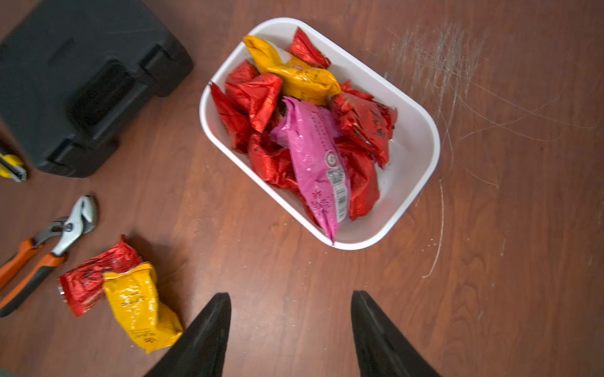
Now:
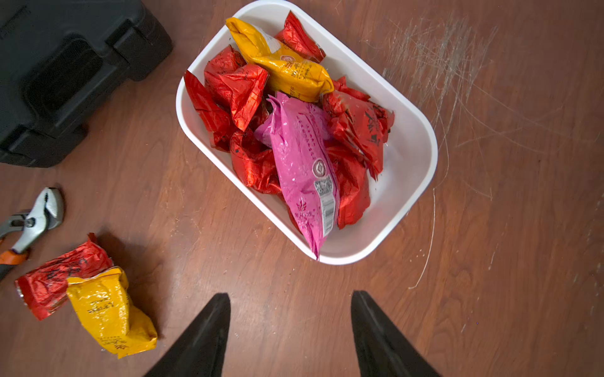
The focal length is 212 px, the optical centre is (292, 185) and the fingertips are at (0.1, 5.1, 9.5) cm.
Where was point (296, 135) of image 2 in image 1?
[309, 129]
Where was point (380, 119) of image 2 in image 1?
[384, 116]
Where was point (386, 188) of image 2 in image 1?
[394, 182]
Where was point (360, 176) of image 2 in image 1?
[368, 168]
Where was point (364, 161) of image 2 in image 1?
[371, 153]
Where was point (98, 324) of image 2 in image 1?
[130, 317]
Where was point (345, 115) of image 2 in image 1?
[351, 112]
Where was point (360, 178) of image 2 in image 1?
[368, 170]
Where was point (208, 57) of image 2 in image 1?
[228, 70]
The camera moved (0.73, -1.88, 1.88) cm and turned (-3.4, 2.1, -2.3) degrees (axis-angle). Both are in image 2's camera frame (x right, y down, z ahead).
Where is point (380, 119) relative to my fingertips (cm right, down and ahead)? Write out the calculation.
Match in image 1: (384, 116)
Lens distortion: small
With the camera's turn undone = (384, 116) rotated by (3.4, -2.1, 2.3) degrees = (380, 107)
Parallax in y = 107 - 119 = -12 px
Pixels from centre = 107 - 185 = -78 px
Depth = (focal length * move down - pixels from centre * move ahead) / parallax = (212 * (-1.88) - (-78) * 1.88) / (-12) = (-398.56 - (-146.64)) / (-12) = -251.92 / (-12) = 21.0 cm
Right of the camera ≈ 8.8 cm
Down from the camera ≈ -6.1 cm
Offset = (right, down, depth) - fingertips = (8.8, -6.1, 21.0) - (0.1, 5.1, 9.5) = (8.7, -11.2, 11.5) cm
If I closed now, would that point be between the fingertips? no
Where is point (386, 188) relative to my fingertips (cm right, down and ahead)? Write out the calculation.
Match in image 1: (394, 182)
Lens distortion: small
With the camera's turn undone = (394, 182) rotated by (3.4, -2.1, 2.3) degrees = (385, 173)
Parallax in y = 173 - 188 = -15 px
Pixels from centre = 173 - 185 = -12 px
Depth = (focal length * move down - pixels from centre * move ahead) / parallax = (212 * (-1.88) - (-12) * 1.88) / (-15) = (-398.56 - (-22.56)) / (-15) = -376 / (-15) = 25.1 cm
Right of the camera ≈ 11.3 cm
Down from the camera ≈ 0.4 cm
Offset = (right, down, depth) - fingertips = (11.3, 0.4, 25.1) - (0.1, 5.1, 9.5) = (11.2, -4.7, 15.6) cm
If I closed now, would that point be between the fingertips? no
